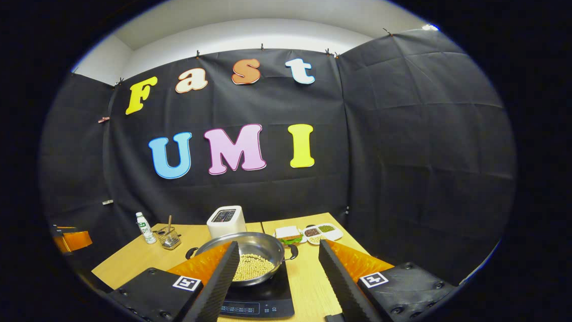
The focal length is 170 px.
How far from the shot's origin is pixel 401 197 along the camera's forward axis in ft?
2.528

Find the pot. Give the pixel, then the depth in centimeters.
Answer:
(252, 249), 50.0 centimeters

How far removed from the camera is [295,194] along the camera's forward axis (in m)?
1.093

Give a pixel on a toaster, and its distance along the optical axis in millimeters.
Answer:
[226,219], 598 millimeters

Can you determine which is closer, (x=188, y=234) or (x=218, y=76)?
(x=188, y=234)

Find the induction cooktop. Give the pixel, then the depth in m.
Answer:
(266, 293), 0.279 m

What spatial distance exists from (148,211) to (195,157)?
24.07 inches

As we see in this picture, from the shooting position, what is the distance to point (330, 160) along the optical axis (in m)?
1.146

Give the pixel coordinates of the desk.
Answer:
[124, 261]

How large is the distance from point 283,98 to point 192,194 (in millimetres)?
957

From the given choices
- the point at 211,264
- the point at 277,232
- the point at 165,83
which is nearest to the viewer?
the point at 211,264

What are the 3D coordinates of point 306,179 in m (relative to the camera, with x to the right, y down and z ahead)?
(0.145, 0.147, 1.110)

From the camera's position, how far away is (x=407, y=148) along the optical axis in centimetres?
72.9

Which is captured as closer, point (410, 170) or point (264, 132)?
point (410, 170)

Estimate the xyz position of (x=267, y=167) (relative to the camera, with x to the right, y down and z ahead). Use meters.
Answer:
(-0.119, 0.046, 1.050)

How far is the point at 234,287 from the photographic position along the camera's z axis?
0.992ft

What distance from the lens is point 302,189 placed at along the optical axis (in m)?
1.104

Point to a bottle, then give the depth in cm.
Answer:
[145, 228], 51.5 cm

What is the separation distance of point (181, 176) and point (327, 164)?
1010 millimetres

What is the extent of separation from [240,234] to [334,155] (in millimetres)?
885

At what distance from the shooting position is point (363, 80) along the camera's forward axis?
0.920 meters

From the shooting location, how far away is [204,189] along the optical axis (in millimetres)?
950
